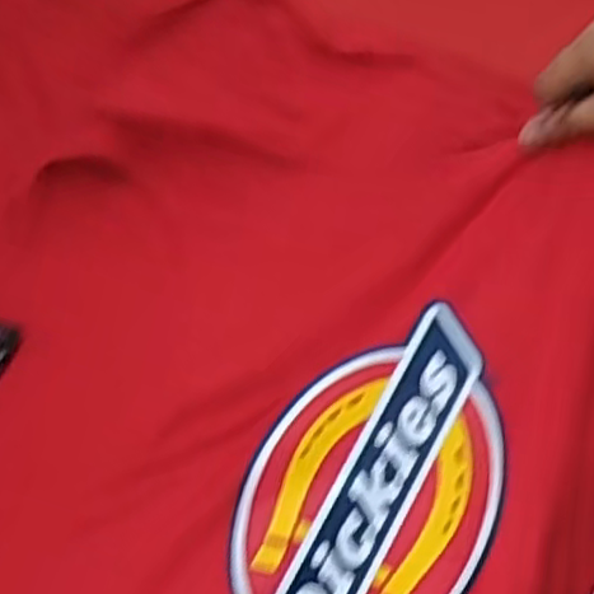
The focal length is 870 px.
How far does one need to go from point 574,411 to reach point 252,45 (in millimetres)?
321

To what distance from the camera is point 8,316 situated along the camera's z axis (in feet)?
1.750

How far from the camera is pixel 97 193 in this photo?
546 mm

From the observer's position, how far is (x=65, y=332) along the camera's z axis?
1.752ft

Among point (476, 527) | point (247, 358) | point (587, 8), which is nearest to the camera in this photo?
point (476, 527)

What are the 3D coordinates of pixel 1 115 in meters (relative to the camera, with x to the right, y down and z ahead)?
(-0.185, -0.115, 0.569)

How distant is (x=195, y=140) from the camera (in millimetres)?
554

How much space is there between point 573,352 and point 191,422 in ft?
0.801

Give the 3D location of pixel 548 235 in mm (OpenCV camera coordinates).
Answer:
(157, -38, 532)

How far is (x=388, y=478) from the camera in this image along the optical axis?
49.0 centimetres

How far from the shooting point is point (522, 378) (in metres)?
0.555

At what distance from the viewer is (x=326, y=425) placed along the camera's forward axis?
49.7 centimetres

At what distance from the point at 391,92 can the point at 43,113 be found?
0.226 metres

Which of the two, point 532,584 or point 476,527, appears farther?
point 532,584

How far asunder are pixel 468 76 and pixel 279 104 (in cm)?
13.5

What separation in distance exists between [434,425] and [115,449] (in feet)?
0.607

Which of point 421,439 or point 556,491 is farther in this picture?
point 556,491

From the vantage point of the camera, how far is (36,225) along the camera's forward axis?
1.780ft

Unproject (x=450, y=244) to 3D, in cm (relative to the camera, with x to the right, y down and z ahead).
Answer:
(9.8, -3.3, 54.7)

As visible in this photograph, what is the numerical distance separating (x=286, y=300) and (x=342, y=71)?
0.551ft

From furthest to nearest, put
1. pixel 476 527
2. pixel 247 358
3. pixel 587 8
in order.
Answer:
pixel 587 8, pixel 247 358, pixel 476 527

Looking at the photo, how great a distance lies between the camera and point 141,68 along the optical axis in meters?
0.558

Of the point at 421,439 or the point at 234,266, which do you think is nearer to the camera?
the point at 421,439
